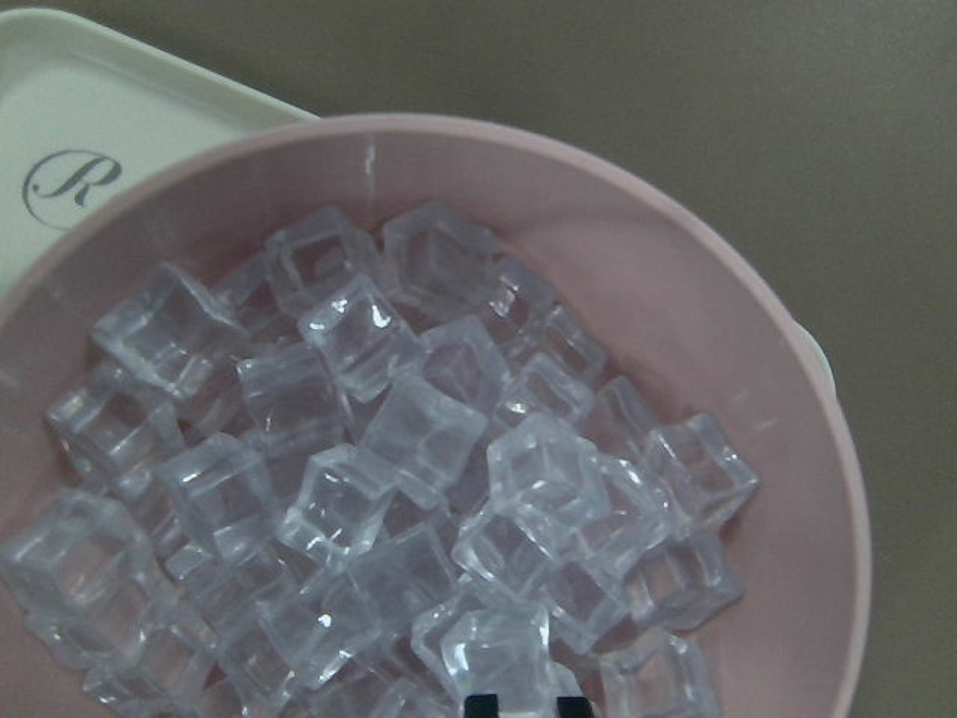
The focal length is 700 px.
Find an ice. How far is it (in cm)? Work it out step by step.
Location: (364, 340)
Endpoints: (329, 296), (390, 378)
Size in pixels = sqrt((390 - 329)**2 + (378 - 296)**2) = 102 px
True size ~ 2.5 cm
Distance from the camera = focal length * true size / size in pixels = 700 * 2.5 / 102 = 17.2 cm
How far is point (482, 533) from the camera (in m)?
0.177
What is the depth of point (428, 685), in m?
0.182
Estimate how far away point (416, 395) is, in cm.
17.4
